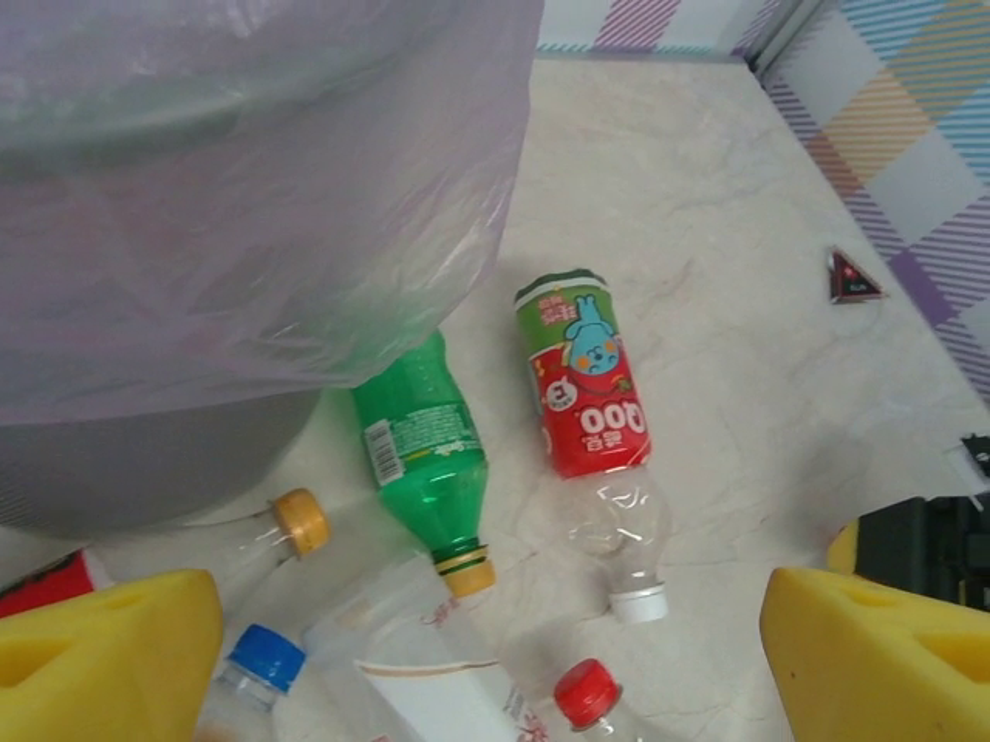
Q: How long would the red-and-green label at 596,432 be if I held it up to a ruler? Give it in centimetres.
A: 12.1cm
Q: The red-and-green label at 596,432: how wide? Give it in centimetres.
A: 5.7cm
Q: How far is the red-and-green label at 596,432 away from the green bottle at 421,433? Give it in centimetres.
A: 10.0cm
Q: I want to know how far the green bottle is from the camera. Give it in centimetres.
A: 30.4cm
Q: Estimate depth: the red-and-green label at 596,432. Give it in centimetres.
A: 34.0cm
